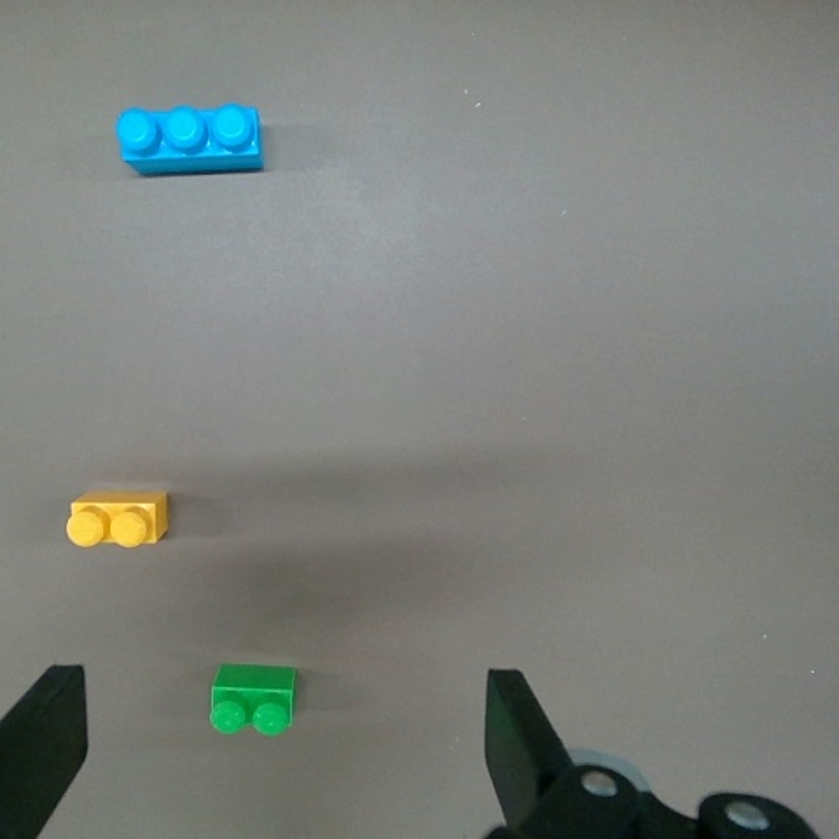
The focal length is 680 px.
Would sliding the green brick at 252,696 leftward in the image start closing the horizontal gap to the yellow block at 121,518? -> Yes
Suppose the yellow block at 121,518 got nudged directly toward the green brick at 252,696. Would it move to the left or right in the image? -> Right
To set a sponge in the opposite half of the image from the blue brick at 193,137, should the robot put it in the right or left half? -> Right
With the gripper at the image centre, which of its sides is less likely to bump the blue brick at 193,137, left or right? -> Right
